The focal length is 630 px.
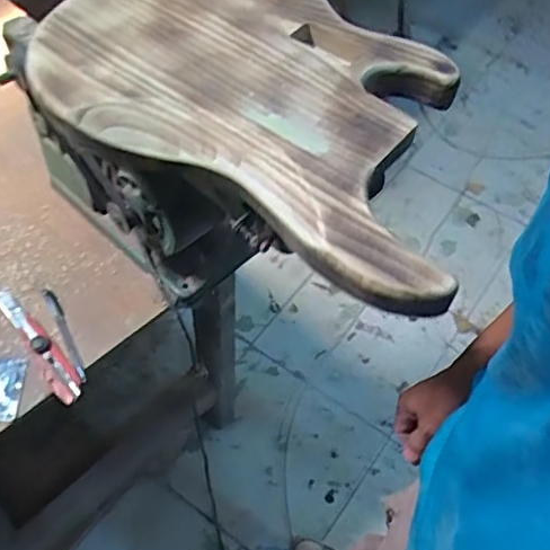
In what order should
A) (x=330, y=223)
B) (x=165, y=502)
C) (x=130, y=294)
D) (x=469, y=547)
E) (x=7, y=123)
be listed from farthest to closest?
(x=165, y=502) > (x=7, y=123) > (x=130, y=294) > (x=330, y=223) > (x=469, y=547)

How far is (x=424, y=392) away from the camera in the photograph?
27.30 inches

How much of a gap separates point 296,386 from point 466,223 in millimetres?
677

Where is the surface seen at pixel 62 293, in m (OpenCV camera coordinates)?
(-0.271, 0.024, 0.790)

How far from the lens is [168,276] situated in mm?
785

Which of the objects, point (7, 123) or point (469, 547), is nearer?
point (469, 547)

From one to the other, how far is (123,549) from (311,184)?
1.01 meters

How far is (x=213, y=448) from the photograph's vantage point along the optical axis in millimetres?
1390

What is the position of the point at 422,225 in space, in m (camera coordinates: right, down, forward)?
(0.401, -0.133, 1.764)

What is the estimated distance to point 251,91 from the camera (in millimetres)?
568

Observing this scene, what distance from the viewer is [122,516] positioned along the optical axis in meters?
1.25

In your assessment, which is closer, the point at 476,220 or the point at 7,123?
the point at 7,123

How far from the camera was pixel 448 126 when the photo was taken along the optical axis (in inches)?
76.23

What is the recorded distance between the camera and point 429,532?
0.45 meters

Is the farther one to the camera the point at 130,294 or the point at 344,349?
the point at 344,349

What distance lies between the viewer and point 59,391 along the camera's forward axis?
0.71 metres

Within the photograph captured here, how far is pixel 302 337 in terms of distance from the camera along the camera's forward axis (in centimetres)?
156.9

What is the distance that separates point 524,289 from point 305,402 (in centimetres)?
120.2

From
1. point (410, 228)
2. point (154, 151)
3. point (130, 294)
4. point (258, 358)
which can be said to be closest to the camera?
point (154, 151)

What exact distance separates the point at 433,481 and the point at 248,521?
943mm

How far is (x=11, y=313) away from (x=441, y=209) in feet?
4.32

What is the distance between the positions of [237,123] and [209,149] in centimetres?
3.4

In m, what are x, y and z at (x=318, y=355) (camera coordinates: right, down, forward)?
(0.105, 0.197, 1.547)
